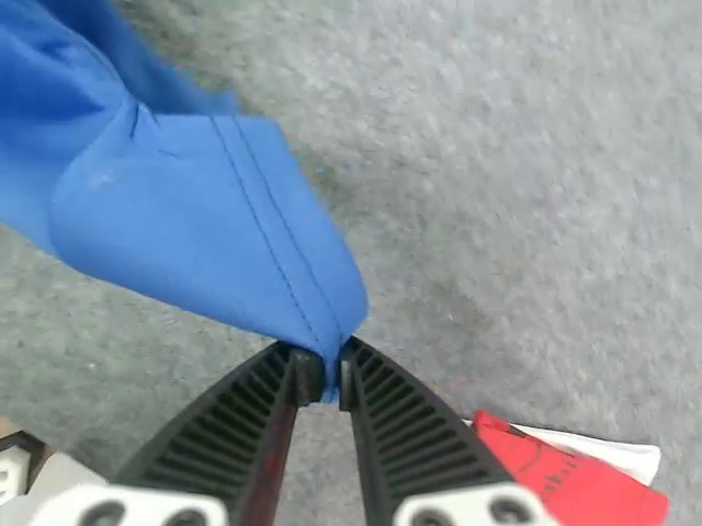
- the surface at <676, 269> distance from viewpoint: 38.6 centimetres
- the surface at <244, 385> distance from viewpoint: 10.7 centimetres
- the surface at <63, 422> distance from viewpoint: 25.1 centimetres
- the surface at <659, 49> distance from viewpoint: 36.7 centimetres
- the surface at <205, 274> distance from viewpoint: 13.0 centimetres
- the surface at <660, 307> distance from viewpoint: 38.3 centimetres
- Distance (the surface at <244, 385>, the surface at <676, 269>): 38.9 centimetres
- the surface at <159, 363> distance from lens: 26.7 centimetres
